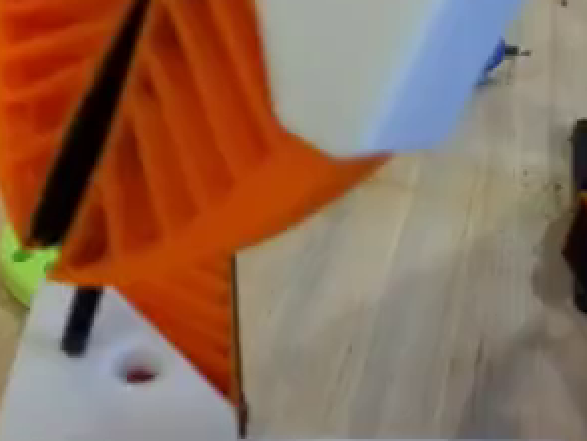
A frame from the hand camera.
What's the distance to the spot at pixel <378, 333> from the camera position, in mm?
381 mm
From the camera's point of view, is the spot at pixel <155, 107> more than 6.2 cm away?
Yes
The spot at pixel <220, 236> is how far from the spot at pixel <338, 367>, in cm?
24.9 cm
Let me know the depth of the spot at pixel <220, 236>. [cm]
12.3 cm
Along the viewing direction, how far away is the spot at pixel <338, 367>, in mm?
361 mm
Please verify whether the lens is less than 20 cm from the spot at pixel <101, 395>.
Yes
